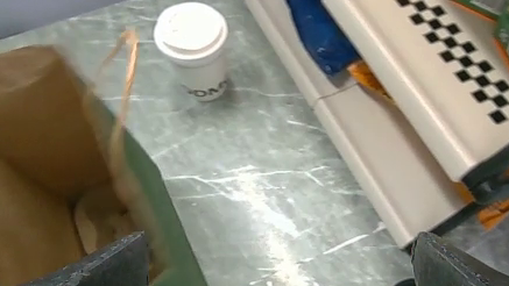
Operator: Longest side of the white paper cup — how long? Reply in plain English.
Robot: Roughly 0.120 m at its longest.
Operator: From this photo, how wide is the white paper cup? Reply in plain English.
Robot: Maybe 0.076 m.
